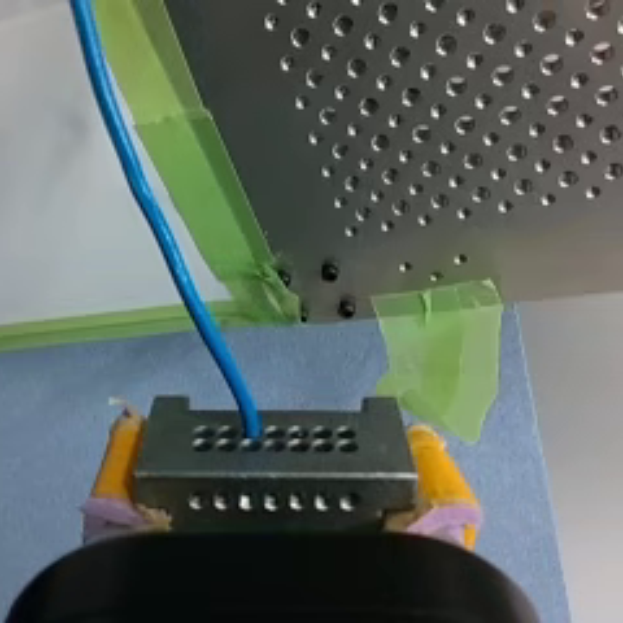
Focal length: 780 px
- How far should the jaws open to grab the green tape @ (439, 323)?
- 6.6 cm
